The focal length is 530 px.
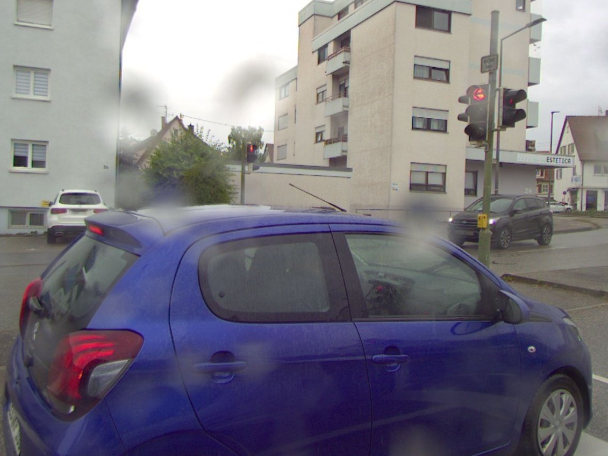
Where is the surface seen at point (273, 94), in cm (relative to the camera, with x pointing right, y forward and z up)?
(-308, 5160, 1262)

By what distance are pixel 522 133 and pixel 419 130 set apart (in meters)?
9.47

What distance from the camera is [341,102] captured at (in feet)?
111

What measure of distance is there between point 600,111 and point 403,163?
5807cm

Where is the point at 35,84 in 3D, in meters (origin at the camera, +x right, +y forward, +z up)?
(-10.13, 19.01, 5.18)

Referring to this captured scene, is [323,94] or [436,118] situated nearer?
[436,118]

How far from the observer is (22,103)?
18628mm

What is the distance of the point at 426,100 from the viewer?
30412 mm

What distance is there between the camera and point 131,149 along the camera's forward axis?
61.4 metres

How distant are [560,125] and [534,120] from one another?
4635cm

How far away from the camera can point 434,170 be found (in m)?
31.1

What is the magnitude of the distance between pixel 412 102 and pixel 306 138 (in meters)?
11.3

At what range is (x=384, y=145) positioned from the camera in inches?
1177

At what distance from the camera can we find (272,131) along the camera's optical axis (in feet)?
169

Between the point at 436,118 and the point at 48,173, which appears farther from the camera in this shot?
the point at 436,118

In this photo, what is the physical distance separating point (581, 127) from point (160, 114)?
55.8m

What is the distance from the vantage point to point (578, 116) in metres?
74.8

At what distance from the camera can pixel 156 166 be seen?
1736cm

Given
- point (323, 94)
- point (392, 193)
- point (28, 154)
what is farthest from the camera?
point (323, 94)

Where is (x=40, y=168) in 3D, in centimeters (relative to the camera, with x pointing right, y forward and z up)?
(-996, 1914, 217)

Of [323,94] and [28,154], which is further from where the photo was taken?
[323,94]

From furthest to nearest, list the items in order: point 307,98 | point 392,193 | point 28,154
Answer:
point 307,98 → point 392,193 → point 28,154

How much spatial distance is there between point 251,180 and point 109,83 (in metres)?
6.74
